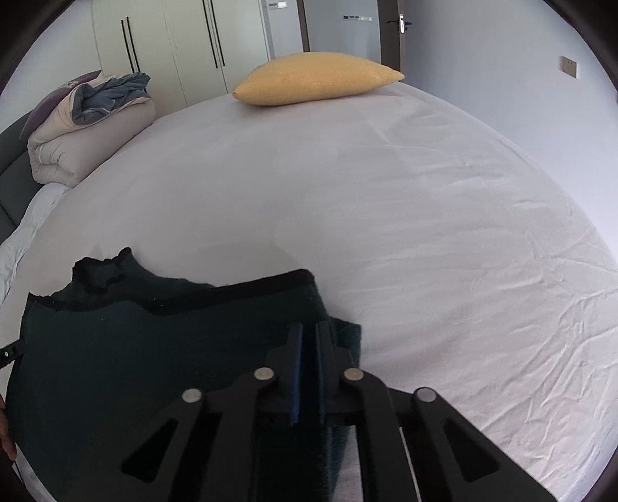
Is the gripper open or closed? The gripper is nearly closed, with only a small gap between its fingers.
Quick one: depth of the surface at <160, 226>? No need to be exact. Approximately 248 mm
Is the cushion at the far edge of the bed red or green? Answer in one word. Yellow
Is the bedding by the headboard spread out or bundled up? bundled up
